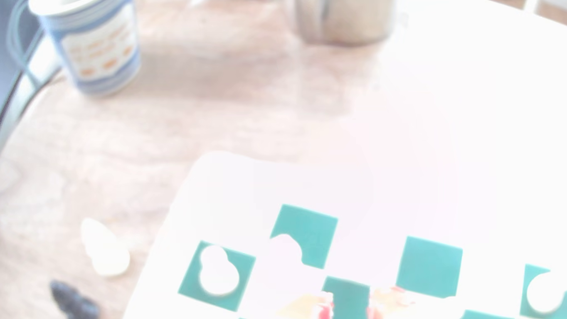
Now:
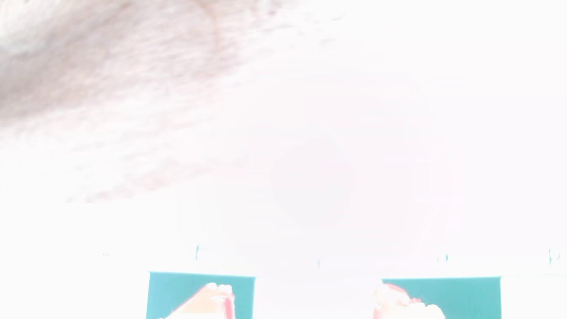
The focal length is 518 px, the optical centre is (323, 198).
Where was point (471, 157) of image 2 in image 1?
[462, 190]
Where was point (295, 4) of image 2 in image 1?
[387, 91]
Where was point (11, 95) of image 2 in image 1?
[191, 81]
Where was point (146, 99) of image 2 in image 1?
[293, 115]
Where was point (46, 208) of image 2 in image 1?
[215, 154]
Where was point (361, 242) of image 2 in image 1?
[398, 215]
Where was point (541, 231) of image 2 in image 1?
[490, 233]
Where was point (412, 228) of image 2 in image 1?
[425, 215]
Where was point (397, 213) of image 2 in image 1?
[419, 206]
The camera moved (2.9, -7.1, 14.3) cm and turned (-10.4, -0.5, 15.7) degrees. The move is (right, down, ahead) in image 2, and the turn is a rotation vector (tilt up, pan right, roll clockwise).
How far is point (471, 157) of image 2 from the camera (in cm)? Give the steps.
In image 1: (462, 190)
Lens distortion: too large to triangulate
Depth ≈ 16.3 cm
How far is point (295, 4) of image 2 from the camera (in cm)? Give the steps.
In image 1: (387, 91)
Lens distortion: too large to triangulate
Depth ≈ 19.6 cm
